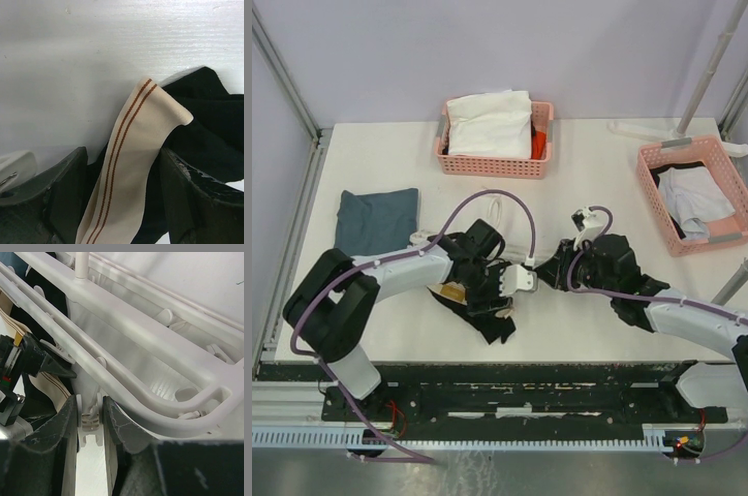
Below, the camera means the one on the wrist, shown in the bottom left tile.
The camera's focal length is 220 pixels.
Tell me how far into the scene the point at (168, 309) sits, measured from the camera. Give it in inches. About 9.1 in.
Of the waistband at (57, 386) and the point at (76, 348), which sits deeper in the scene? That would be the waistband at (57, 386).
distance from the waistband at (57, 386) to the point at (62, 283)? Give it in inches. About 4.8 in, straight-line.
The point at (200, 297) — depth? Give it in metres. Depth: 0.227 m.
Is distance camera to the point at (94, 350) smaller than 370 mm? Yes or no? yes
